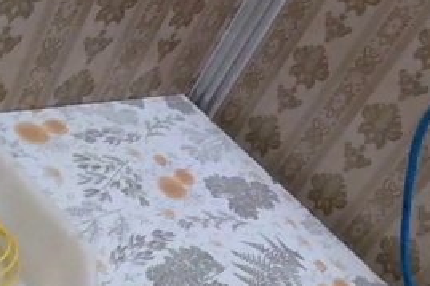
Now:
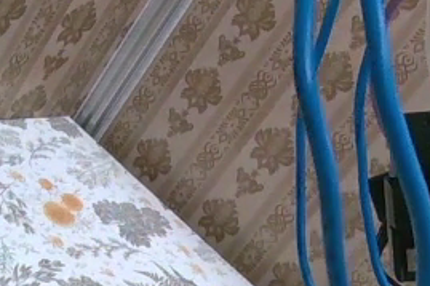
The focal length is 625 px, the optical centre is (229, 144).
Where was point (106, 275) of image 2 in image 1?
[214, 245]
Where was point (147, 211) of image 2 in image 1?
[256, 185]
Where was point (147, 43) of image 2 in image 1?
[256, 23]
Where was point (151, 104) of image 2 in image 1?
[260, 81]
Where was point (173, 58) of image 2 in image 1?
[281, 36]
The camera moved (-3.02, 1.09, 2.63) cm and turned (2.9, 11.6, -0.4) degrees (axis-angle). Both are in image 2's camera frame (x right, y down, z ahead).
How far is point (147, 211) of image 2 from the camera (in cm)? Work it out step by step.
In image 1: (256, 185)
Lens distortion: small
Corrected for the turn = (256, 185) rotated by (-2.9, -11.6, 0.4) degrees = (128, 217)
Disparity in x = 128 − 147 = -19 px
Pixels from centre = 128 − 229 = -101 px
Depth = (focal length × move right − pixels from centre × move ahead) / disparity = (625 × (-3.02) − (-101) × 2.63) / (-19) = (-1887.5 − (-265.63)) / (-19) = -1621.87 / (-19) = 85.4 cm
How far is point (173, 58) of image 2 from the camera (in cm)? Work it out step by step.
In image 1: (281, 36)
Lens distortion: small
Corrected for the turn = (281, 36) rotated by (-2.9, -11.6, 0.4) degrees = (155, 68)
Disparity in x = 155 − 173 = -18 px
Pixels from centre = 155 − 229 = -74 px
Depth = (focal length × move right − pixels from centre × move ahead) / disparity = (625 × (-3.02) − (-74) × 2.63) / (-18) = (-1887.5 − (-194.62)) / (-18) = -1692.88 / (-18) = 94.0 cm
